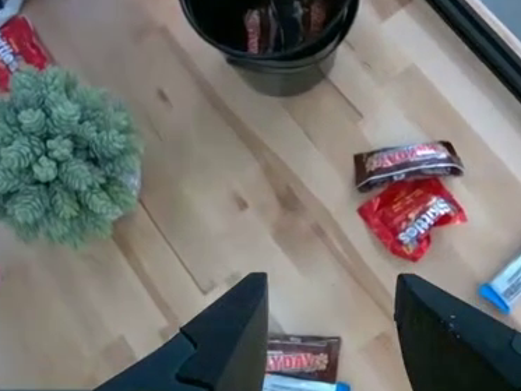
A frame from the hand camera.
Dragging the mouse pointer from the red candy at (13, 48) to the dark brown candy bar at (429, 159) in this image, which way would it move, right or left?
right
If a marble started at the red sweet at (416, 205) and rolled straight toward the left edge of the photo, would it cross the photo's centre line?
yes
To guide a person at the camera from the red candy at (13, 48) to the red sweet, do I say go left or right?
right
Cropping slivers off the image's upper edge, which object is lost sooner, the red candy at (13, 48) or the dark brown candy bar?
the red candy
